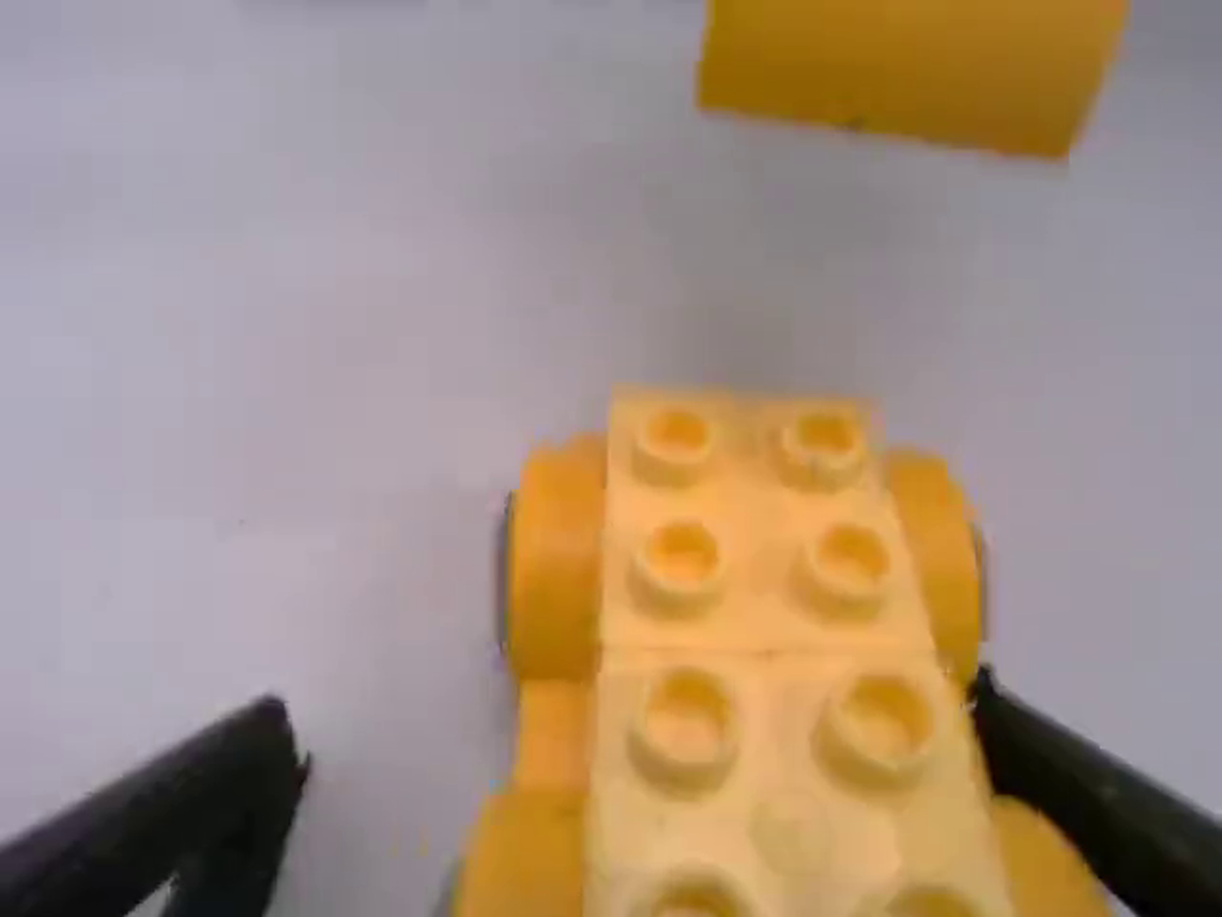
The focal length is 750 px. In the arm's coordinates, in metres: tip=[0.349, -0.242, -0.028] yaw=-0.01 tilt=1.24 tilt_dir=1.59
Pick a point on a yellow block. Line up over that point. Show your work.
Yellow block: at (999, 75)
Going straight down, the gripper lands at: (631, 736)
Gap right in the image ~ 0.039 m
Gap up in the image ~ 0.032 m
Image right, in the arm's axes = (cos(yaw), sin(yaw)) = (cos(-0.01), sin(-0.01)) = (1.000, -0.010)
Image up, in the arm's axes = (-sin(yaw), cos(yaw)) = (0.010, 1.000)
Move = gap right * image right + gap up * image up = 0.039 * (1.000, -0.010) + 0.032 * (0.010, 1.000) = (0.039, 0.032) m
New position = tip + move = (0.349, -0.242) + (0.039, 0.032) = (0.388, -0.210) m
Length of the move = sqrt(0.039**2 + 0.032**2) = 0.050 m
Lined up to begin with (within 0.02 m)? 0.050 >= 0.02, so no
